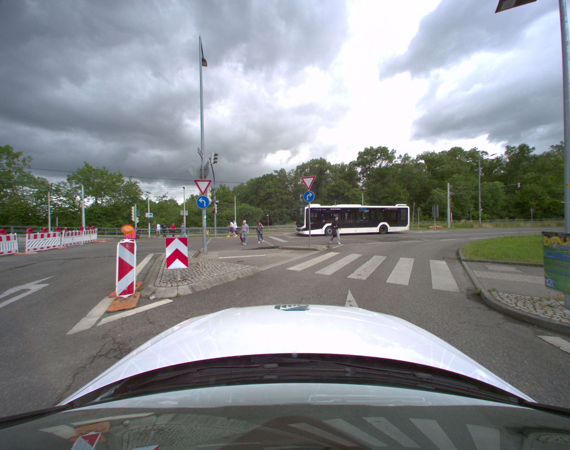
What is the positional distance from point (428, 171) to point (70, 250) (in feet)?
262

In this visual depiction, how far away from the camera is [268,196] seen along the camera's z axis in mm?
72199

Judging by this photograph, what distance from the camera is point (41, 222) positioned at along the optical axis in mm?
30652

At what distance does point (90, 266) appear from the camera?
7.66 meters

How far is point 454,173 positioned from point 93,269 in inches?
3098

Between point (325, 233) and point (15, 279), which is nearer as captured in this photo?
point (15, 279)

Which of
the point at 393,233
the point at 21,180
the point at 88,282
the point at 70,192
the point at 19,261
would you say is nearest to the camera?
the point at 88,282

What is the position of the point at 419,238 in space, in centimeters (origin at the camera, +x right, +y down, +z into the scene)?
(986, 112, 1606)

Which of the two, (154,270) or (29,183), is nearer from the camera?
(154,270)

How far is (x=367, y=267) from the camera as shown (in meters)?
6.99

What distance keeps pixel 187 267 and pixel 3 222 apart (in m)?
42.9

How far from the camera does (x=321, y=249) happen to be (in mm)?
10865

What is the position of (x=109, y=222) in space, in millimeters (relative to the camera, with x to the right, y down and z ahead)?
(-27519, -176, 32677)

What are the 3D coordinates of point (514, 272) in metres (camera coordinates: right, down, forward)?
(6.19, 1.33, 5.85)

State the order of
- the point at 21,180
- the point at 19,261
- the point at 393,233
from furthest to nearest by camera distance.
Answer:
the point at 21,180
the point at 393,233
the point at 19,261

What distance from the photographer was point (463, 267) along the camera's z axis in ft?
22.2

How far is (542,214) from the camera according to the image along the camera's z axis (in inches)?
2204

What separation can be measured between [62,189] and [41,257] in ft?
111

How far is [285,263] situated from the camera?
7806 millimetres

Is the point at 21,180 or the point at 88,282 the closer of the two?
the point at 88,282

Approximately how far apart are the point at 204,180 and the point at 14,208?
121ft

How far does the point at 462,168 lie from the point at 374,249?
6950 centimetres

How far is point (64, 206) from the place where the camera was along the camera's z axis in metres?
30.3
